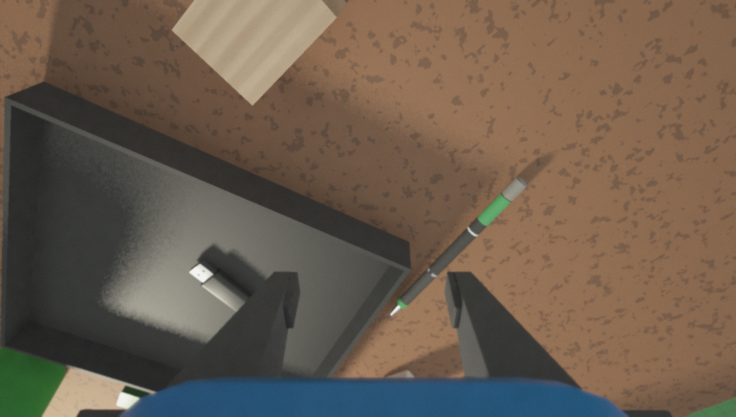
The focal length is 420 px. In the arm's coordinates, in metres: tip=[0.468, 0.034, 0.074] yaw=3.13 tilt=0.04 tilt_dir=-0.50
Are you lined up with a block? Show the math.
Block: pixel (254, 36)
Going straight down, the gripper lands at: (379, 127)
Error right in the picture ≈ -0.049 m
Error up in the picture ≈ 0.055 m
Picture right, in the arm's axes = (cos(yaw), sin(yaw)) = (cos(3.13), sin(3.13)) = (-1.000, 0.012)
Picture up, in the arm's axes = (-sin(yaw), cos(yaw)) = (-0.012, -1.000)
Move = error right × picture right + error up × picture up = -0.049 × (-1.000, 0.012) + 0.055 × (-0.012, -1.000) = (0.048, -0.056) m
New position = tip + move = (0.468, 0.034) + (0.048, -0.056) = (0.516, -0.022) m
Distance to move = √(0.048² + (-0.056)²) = 0.074 m
Lined up (within 0.02 m)? 0.074 ≥ 0.02, so no
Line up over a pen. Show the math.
Pen: pixel (461, 242)
Going straight down, the gripper lands at: (379, 127)
Error right in the picture ≈ 0.053 m
Error up in the picture ≈ -0.073 m
Picture right, in the arm's axes = (cos(yaw), sin(yaw)) = (cos(3.13), sin(3.13)) = (-1.000, 0.012)
Picture up, in the arm's axes = (-sin(yaw), cos(yaw)) = (-0.012, -1.000)
Move = error right × picture right + error up × picture up = 0.053 × (-1.000, 0.012) + (-0.073) × (-0.012, -1.000) = (-0.052, 0.074) m
New position = tip + move = (0.468, 0.034) + (-0.052, 0.074) = (0.416, 0.108) m
Distance to move = √((-0.052)² + 0.074²) = 0.090 m
Lined up before moving (within 0.02 m)? 0.090 ≥ 0.02, so no
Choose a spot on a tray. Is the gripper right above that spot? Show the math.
Tray: pixel (144, 237)
Going straight down, the gripper lands at: (379, 127)
Error right in the picture ≈ -0.155 m
Error up in the picture ≈ -0.078 m
Picture right, in the arm's axes = (cos(yaw), sin(yaw)) = (cos(3.13), sin(3.13)) = (-1.000, 0.012)
Picture up, in the arm's axes = (-sin(yaw), cos(yaw)) = (-0.012, -1.000)
Move = error right × picture right + error up × picture up = -0.155 × (-1.000, 0.012) + (-0.078) × (-0.012, -1.000) = (0.156, 0.076) m
New position = tip + move = (0.468, 0.034) + (0.156, 0.076) = (0.624, 0.110) m
Distance to move = √(0.156² + 0.076²) = 0.174 m
Lined up (within 0.02 m)? 0.174 ≥ 0.02, so no
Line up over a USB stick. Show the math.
USB stick: pixel (220, 285)
Going straight down, the gripper lands at: (379, 127)
Error right in the picture ≈ -0.107 m
Error up in the picture ≈ -0.110 m
Picture right, in the arm's axes = (cos(yaw), sin(yaw)) = (cos(3.13), sin(3.13)) = (-1.000, 0.012)
Picture up, in the arm's axes = (-sin(yaw), cos(yaw)) = (-0.012, -1.000)
Move = error right × picture right + error up × picture up = -0.107 × (-1.000, 0.012) + (-0.110) × (-0.012, -1.000) = (0.108, 0.109) m
New position = tip + move = (0.468, 0.034) + (0.108, 0.109) = (0.576, 0.143) m
Distance to move = √(0.108² + 0.109²) = 0.153 m
Lined up before moving (within 0.02 m)? 0.153 ≥ 0.02, so no
